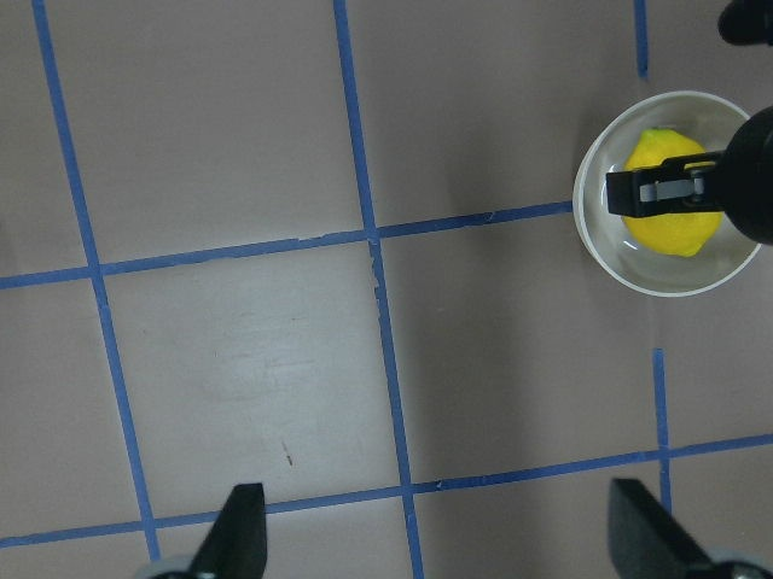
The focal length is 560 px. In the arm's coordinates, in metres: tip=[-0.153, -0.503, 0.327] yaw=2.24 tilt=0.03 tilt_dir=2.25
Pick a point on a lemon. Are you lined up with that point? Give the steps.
Lemon: pixel (672, 234)
Going straight down, the gripper lands at: (395, 314)
Error right in the picture ≈ 0.207 m
Error up in the picture ≈ 0.065 m
Picture right, in the arm's axes = (cos(yaw), sin(yaw)) = (cos(2.24), sin(2.24)) = (-0.620, 0.784)
Picture up, in the arm's axes = (-sin(yaw), cos(yaw)) = (-0.784, -0.620)
Move = error right × picture right + error up × picture up = 0.207 × (-0.620, 0.784) + 0.065 × (-0.784, -0.620) = (-0.179, 0.122) m
Target = tip + move = (-0.153, -0.503) + (-0.179, 0.122) = (-0.332, -0.381) m
Length of the move = √((-0.179)² + 0.122²) = 0.217 m
Lined up (within 0.02 m)? 0.217 ≥ 0.02, so no
